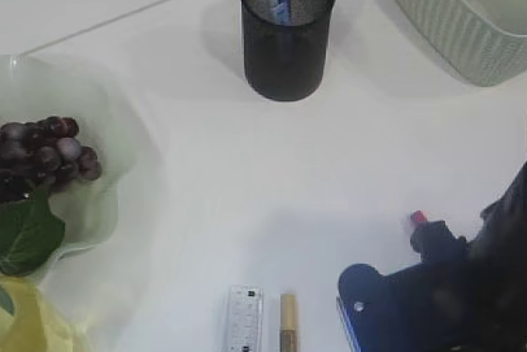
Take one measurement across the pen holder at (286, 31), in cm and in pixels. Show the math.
Physical span ≈ 7.5 cm
Opposite edges: (243, 32), (328, 27)
Span in pixels = sqrt((328 - 243)^2 + (32 - 27)^2) = 85 px
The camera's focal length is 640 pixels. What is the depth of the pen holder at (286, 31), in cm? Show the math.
Distance from the camera = focal length * physical span / span in pixels = 640 * 7.5 / 85 = 56.5 cm
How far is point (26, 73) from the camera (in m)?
0.559
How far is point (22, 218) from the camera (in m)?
0.475
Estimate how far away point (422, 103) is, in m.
0.635
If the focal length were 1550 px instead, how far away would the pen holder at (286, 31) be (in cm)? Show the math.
Distance from the camera = focal length * physical span / span in pixels = 1550 * 7.5 / 85 = 136.8 cm
